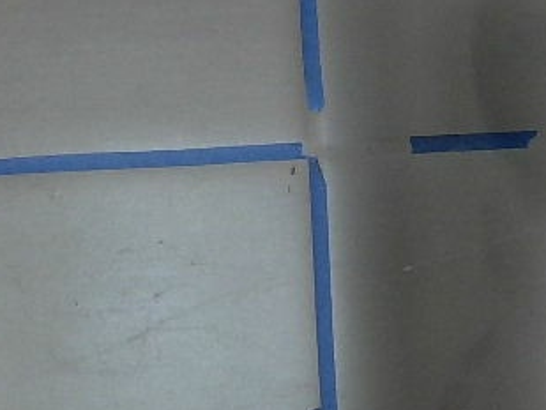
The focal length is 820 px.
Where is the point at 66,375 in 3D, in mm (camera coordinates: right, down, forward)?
(-126, 104, 514)

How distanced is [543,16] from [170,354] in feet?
0.981

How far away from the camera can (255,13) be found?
47.0 cm

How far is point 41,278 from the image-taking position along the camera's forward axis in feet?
1.659

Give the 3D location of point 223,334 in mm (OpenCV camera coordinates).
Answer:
(-30, 78, 503)

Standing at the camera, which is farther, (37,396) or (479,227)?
(37,396)

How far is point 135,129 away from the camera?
1.597 feet

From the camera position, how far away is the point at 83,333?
509mm

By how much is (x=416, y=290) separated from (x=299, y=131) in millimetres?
118

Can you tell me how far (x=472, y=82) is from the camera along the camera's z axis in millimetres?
467

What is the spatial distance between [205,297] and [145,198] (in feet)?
0.228

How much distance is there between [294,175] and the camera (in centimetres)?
48.4

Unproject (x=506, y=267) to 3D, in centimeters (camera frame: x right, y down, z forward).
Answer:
(13.9, 3.8, 48.4)

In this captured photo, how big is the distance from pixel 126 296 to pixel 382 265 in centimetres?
15.5

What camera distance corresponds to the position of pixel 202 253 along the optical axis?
0.496m

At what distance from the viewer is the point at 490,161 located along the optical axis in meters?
0.474

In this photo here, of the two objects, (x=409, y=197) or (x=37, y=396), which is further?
(x=37, y=396)

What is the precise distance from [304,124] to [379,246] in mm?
85

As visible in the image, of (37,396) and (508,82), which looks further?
(37,396)

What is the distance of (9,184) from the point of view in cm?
49.8

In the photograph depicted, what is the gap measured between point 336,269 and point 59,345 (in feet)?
0.575
